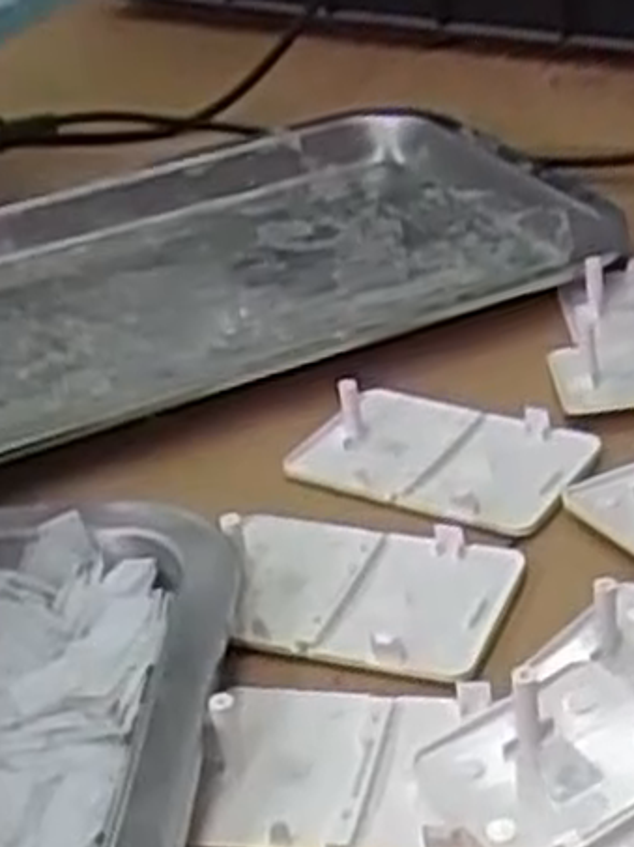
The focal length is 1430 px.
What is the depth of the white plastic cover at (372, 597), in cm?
37.8
